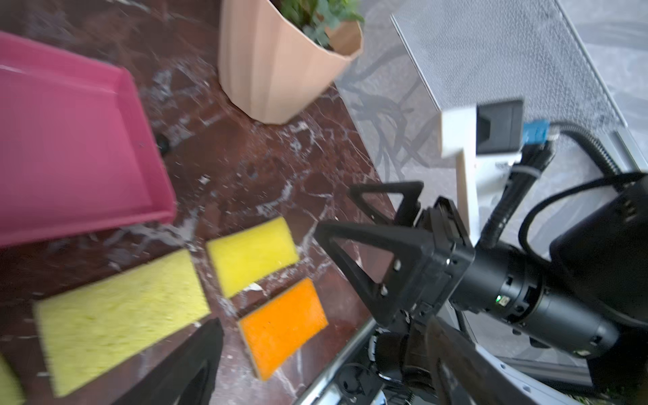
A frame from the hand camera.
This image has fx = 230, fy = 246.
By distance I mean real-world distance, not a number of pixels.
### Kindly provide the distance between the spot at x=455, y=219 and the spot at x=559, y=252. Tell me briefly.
About 6.2cm apart.

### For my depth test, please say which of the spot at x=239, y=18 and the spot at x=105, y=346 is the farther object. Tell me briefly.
Farther: the spot at x=239, y=18

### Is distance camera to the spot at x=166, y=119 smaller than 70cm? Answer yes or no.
Yes.

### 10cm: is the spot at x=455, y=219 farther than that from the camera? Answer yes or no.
Yes.

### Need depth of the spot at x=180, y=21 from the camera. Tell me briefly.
Looks like 39.0cm.

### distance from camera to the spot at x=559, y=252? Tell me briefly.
Estimated at 14.9cm.

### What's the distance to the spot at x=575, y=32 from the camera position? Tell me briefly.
It's roughly 33.6cm from the lens.

